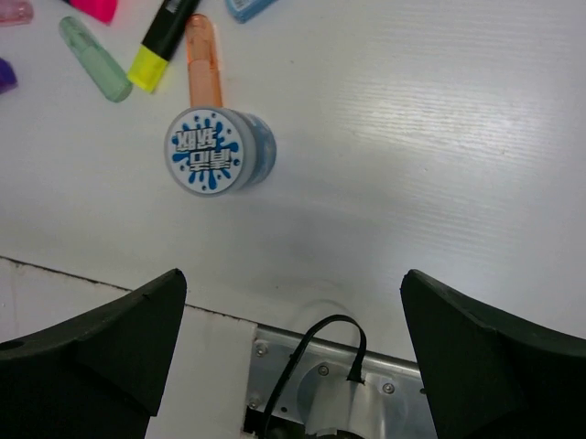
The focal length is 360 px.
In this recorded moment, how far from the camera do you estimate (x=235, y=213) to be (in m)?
0.33

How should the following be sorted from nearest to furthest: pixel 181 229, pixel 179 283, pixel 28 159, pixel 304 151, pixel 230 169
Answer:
pixel 179 283, pixel 230 169, pixel 304 151, pixel 181 229, pixel 28 159

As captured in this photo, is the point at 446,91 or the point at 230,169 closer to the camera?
the point at 230,169

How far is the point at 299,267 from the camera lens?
1.070 feet

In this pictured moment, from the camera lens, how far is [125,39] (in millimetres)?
317

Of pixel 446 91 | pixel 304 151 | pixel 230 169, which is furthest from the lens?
pixel 304 151

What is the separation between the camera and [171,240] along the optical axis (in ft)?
1.15

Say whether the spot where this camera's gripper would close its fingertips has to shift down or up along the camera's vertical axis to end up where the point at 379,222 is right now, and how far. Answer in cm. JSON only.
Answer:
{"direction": "up", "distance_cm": 2.3}

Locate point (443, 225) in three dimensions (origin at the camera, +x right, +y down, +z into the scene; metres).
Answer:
(0.116, 0.001, 0.290)

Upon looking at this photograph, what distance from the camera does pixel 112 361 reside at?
88 millimetres

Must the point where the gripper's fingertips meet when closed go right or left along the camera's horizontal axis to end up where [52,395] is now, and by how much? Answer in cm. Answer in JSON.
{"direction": "left", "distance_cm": 4.4}

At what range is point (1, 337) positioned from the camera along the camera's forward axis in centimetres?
42.3

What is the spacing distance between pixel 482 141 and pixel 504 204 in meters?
0.05

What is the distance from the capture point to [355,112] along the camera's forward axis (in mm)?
288

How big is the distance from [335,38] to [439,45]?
0.08m

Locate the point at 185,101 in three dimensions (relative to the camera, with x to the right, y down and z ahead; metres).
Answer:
(-0.101, -0.109, 0.317)

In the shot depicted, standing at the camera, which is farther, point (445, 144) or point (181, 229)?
point (181, 229)

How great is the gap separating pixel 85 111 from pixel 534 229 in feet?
1.34

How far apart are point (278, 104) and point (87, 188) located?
21.5 centimetres

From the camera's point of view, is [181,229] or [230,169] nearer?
[230,169]

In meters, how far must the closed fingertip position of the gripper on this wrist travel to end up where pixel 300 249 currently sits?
0.17

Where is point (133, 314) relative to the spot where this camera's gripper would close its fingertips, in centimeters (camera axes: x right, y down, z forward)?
(-4.4, 0.4, -4.9)

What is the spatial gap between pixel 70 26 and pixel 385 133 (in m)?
0.29

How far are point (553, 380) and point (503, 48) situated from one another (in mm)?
268

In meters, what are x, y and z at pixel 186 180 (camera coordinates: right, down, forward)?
(-0.081, -0.031, 0.257)

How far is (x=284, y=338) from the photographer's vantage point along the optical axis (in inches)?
13.31

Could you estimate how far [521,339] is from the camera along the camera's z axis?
7.5 cm
